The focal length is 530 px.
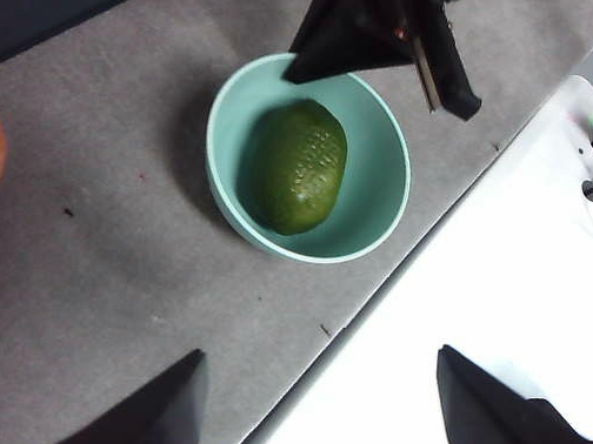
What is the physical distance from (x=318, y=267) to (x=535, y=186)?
0.219 metres

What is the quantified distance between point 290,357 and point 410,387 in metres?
0.085

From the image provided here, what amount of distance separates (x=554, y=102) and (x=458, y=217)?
175 millimetres

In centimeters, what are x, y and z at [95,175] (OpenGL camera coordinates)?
(-10.9, 2.5, -29.8)

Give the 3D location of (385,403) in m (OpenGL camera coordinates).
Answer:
(0.055, -0.113, -0.328)

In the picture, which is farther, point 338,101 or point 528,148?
point 528,148

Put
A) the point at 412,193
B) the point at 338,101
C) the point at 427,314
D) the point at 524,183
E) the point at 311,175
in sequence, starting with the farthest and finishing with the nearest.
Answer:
the point at 524,183, the point at 412,193, the point at 427,314, the point at 338,101, the point at 311,175

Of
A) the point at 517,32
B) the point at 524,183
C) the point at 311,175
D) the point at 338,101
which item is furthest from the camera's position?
the point at 517,32

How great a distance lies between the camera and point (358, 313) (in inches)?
13.43

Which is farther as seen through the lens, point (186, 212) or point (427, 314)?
point (427, 314)

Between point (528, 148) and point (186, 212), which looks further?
point (528, 148)

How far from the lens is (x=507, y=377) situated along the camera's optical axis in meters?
0.371

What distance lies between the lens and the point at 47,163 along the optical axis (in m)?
0.290

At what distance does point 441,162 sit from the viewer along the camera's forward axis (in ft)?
1.318

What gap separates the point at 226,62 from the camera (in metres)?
0.352

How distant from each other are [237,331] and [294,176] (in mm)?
94

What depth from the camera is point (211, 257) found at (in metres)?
0.311

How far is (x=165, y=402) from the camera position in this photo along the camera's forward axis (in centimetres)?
9.6

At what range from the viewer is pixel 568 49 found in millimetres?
507

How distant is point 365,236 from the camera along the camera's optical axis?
299 millimetres

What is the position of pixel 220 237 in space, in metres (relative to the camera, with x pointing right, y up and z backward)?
(-0.045, -0.009, -0.317)

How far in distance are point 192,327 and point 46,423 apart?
0.081 m

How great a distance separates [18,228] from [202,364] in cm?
19.9
